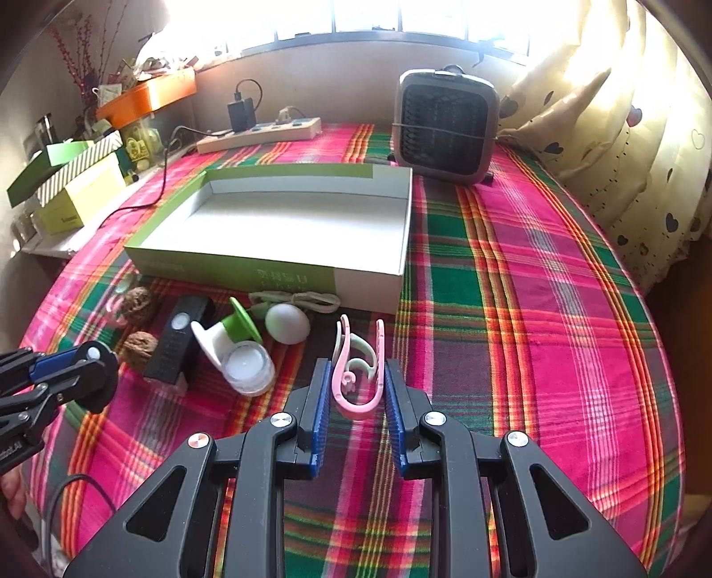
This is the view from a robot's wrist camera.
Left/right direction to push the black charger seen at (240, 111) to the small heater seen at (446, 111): right.
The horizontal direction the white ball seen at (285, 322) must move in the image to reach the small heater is right.
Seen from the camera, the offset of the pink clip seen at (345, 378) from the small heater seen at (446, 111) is 100 millimetres to the left, 230 millimetres down and 115 millimetres back.
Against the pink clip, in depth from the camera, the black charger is farther.
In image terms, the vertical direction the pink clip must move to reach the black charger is up.
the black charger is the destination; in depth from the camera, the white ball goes farther
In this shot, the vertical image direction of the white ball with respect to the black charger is down.
